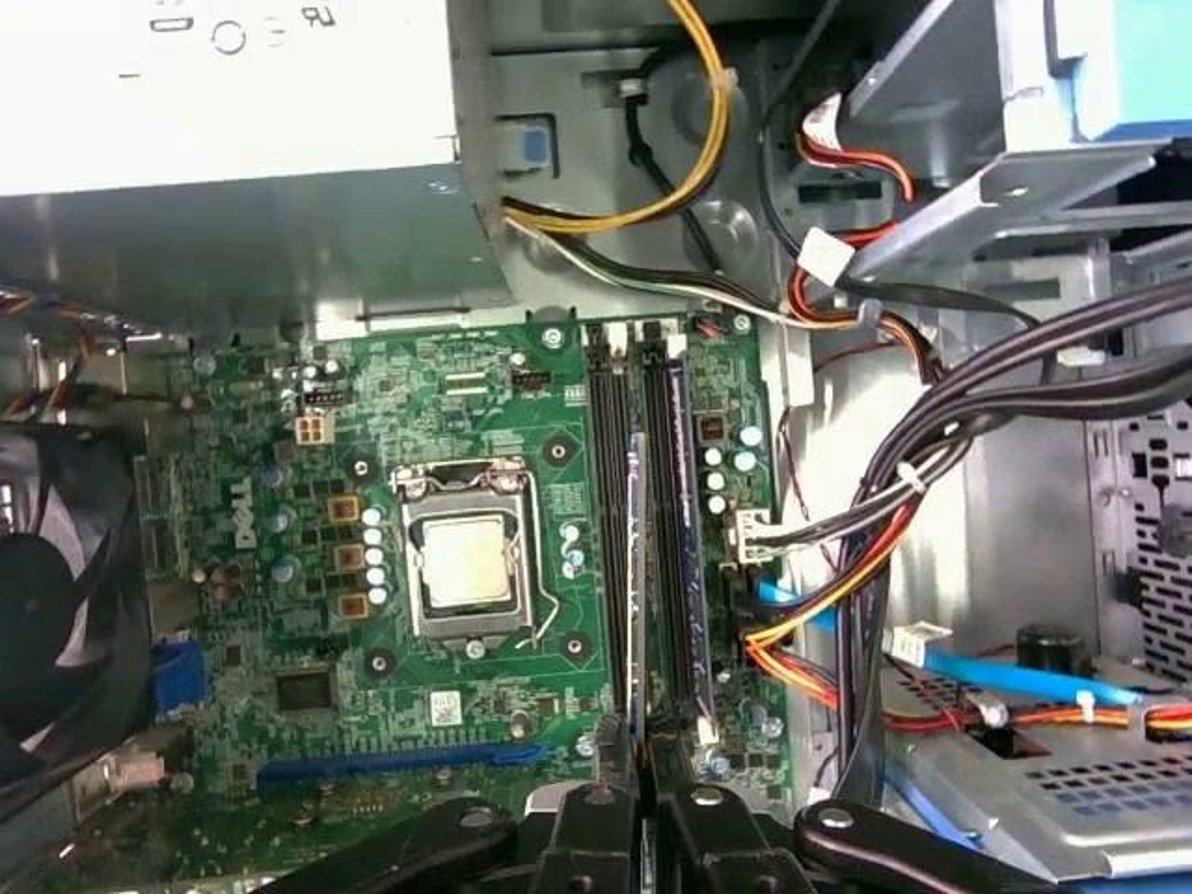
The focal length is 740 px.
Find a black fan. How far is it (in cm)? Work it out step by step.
Pixel: (77, 643)
Opposite edges: (76, 429), (76, 770)
Apparent span = 770 - 429 = 341 px
Physical span ≈ 9.3 cm
Distance from the camera = focal length · physical span / apparent span = 740 · 9.3 / 341 = 20.2 cm
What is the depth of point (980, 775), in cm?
20.5
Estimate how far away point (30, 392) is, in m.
0.232
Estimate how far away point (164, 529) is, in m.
0.279
